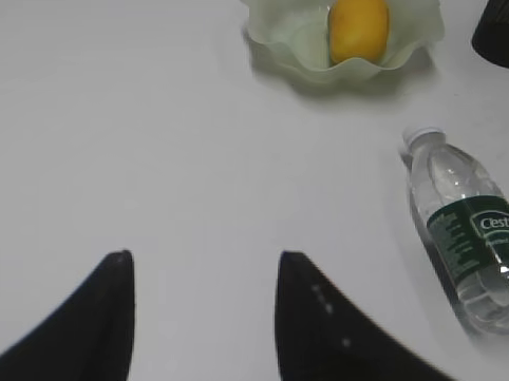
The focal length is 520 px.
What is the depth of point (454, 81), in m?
0.54
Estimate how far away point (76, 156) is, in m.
0.47
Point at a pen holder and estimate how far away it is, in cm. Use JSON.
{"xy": [505, 0], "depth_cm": 52.8}
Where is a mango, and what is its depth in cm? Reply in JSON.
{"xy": [358, 24], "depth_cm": 53.0}
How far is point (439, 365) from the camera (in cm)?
34.2
